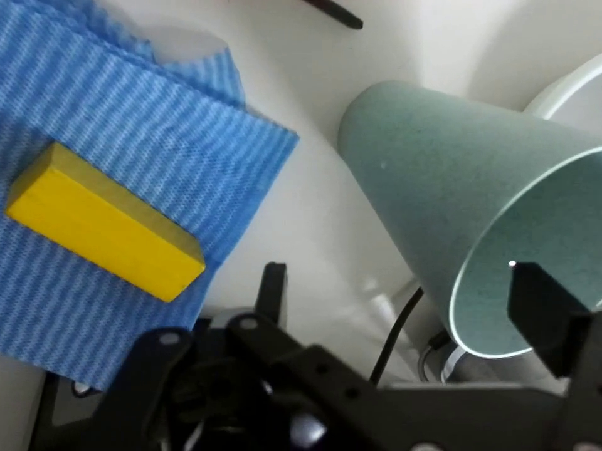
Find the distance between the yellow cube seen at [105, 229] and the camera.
Around 19.7 cm.
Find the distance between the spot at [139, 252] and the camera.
Around 20.9 cm.
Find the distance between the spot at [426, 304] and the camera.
Around 35.6 cm.
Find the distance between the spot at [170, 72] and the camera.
Around 19.3 cm.
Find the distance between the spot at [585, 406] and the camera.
Around 7.8 cm.
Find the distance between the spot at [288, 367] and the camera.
Around 9.2 cm.
